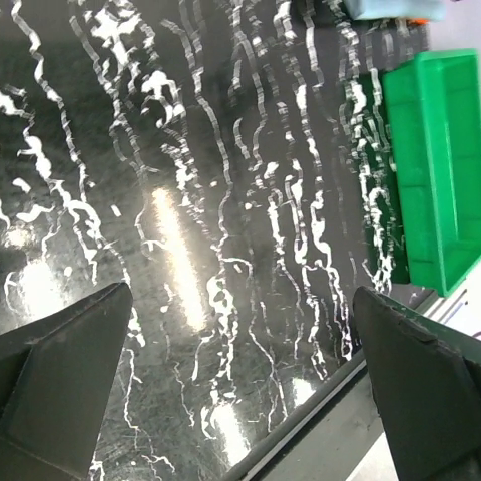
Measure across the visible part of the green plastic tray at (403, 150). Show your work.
Real size ≈ 36.8 cm
Edges: (429, 51), (447, 296)
Size in pixels = √((447 - 429)² + (296 - 51)²) = 246 px
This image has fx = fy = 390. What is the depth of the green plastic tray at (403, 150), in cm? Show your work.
Distance = focal length · real size / size in pixels = 390 · 36.8 / 246 = 58.3 cm
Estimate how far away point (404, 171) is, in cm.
60.5
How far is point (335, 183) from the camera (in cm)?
51.0
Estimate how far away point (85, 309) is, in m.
0.111
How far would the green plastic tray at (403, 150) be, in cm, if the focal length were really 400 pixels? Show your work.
Distance = focal length · real size / size in pixels = 400 · 36.8 / 246 = 59.8 cm
